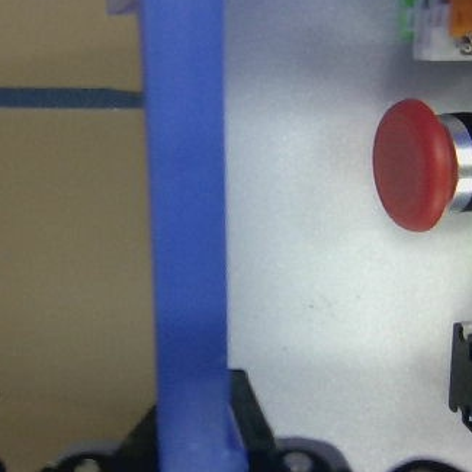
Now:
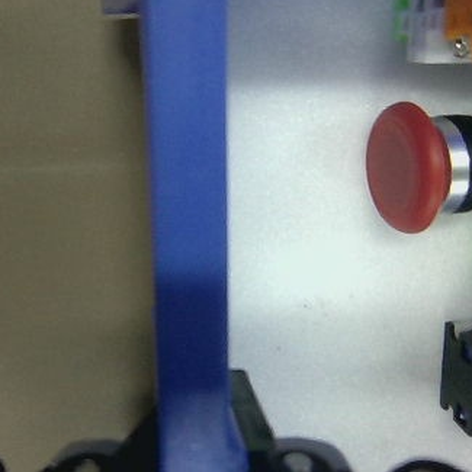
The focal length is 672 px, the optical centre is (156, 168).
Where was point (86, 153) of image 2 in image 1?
out of view
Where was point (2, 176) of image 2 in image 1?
out of view
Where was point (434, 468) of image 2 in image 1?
on the gripper
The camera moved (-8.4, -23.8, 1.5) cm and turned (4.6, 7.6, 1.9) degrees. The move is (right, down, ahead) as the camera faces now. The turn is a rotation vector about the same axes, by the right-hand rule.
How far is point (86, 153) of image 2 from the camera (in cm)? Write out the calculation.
Match in image 1: out of view, so can't triangulate
Depth ≈ 25.9 cm
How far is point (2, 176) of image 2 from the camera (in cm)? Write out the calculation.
Match in image 1: out of view, so can't triangulate
Depth ≈ 25.9 cm
